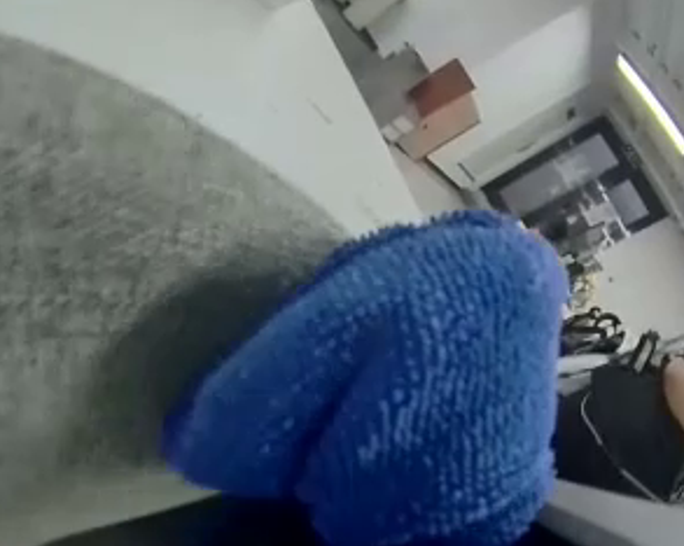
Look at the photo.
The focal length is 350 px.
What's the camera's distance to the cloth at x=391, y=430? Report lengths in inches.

approximately 2.6 in

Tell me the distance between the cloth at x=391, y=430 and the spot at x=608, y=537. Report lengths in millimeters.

approximately 62 mm

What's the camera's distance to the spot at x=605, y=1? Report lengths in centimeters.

approximately 227.4 cm

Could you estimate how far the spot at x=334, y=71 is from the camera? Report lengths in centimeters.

approximately 30.8 cm

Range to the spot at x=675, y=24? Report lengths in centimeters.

approximately 183.1 cm

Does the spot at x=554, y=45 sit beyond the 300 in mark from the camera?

nope

